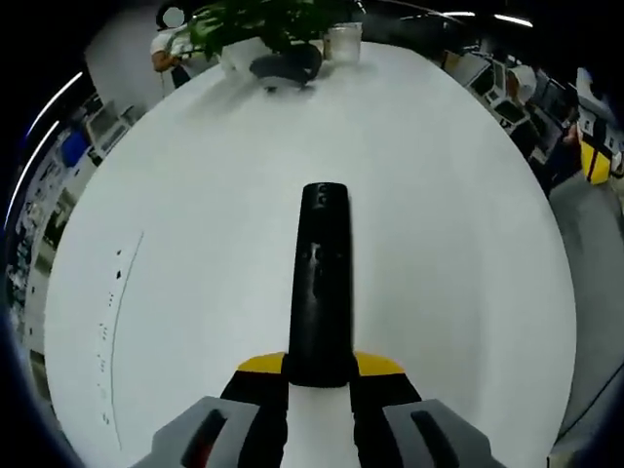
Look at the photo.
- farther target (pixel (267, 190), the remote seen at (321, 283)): Pixel (267, 190)
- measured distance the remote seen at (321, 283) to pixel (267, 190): 11.6cm
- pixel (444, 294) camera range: 14.1cm
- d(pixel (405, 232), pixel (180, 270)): 20.6cm
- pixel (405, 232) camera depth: 16.5cm
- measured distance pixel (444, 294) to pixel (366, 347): 7.5cm
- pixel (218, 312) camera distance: 14.4cm
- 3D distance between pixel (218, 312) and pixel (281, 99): 34.3cm
